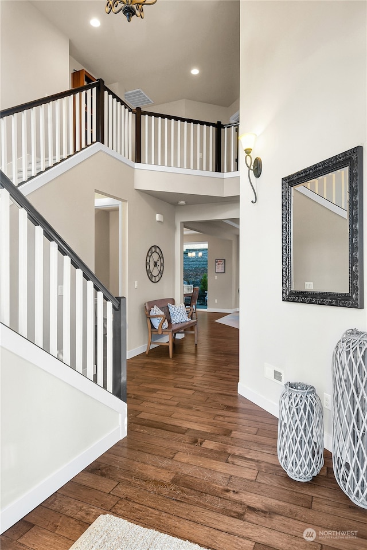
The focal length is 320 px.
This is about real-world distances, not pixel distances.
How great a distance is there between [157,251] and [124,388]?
11.8 feet

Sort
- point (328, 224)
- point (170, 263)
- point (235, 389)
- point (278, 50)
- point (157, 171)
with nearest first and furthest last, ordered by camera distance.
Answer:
point (328, 224) → point (278, 50) → point (235, 389) → point (157, 171) → point (170, 263)

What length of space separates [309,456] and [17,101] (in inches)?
197

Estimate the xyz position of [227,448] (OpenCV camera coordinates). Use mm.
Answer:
(321, 1274, 2371)

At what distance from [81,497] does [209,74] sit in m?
6.73

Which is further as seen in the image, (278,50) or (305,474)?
(278,50)

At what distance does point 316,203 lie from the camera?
8.02 ft

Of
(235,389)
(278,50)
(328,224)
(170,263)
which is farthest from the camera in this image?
(170,263)

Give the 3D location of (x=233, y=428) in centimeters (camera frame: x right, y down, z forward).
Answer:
(42, 127, 269)

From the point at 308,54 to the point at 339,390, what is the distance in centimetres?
246

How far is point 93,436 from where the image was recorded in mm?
2215

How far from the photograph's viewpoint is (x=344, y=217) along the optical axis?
7.12ft

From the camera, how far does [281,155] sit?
283 cm

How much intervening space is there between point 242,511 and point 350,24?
3.05 meters

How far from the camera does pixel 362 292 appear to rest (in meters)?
2.04

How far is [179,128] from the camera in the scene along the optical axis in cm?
522

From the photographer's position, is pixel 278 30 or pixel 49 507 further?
pixel 278 30

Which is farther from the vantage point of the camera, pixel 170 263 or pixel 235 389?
pixel 170 263

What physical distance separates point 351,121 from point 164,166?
3.45 metres

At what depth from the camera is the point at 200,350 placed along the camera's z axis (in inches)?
215

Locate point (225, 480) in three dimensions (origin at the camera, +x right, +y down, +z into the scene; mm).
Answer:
(261, 1276, 2004)

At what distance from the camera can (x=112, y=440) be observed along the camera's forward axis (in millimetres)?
2406

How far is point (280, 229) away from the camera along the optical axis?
287 centimetres
